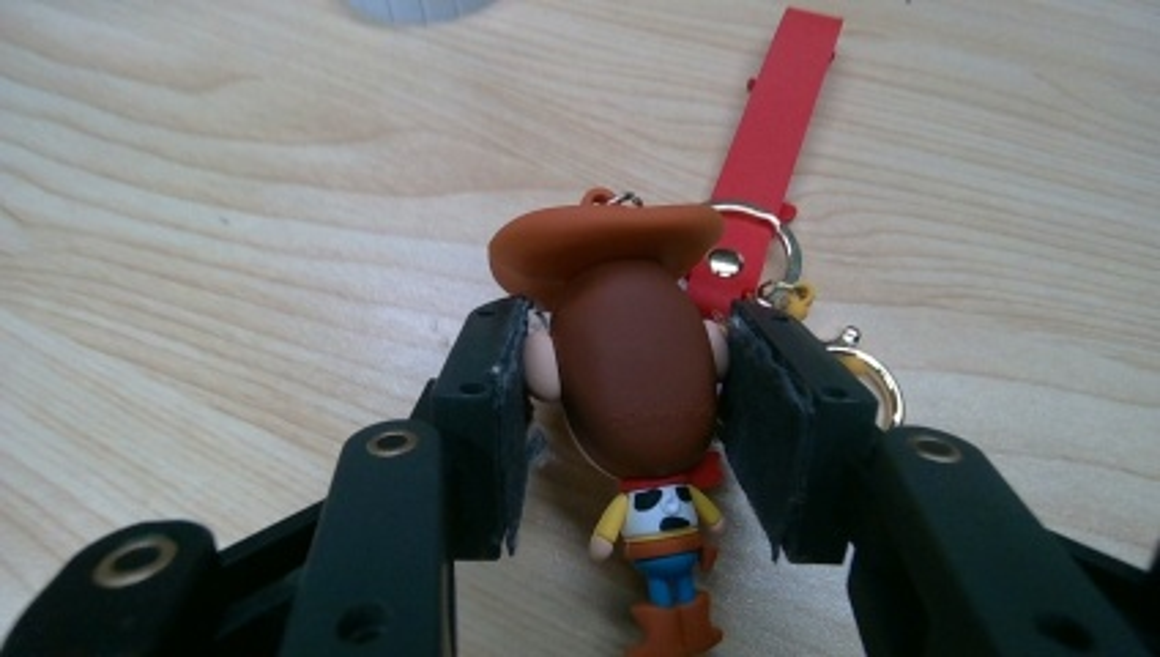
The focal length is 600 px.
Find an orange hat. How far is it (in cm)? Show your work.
Location: (556, 239)
Edge pixels: (494, 268), (717, 213)
Span in the image = sqrt((717 - 494)^2 + (268 - 213)^2) = 230 px
Real span ≈ 3.5 cm
Distance = focal length * real span / span in the image = 600 * 3.5 / 230 = 9.1 cm
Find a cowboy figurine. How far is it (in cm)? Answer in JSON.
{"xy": [625, 357], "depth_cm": 8.4}
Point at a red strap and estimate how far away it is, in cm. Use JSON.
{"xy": [786, 88], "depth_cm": 15.2}
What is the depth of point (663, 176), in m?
0.150
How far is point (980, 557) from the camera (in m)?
0.052
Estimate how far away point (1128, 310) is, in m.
0.132
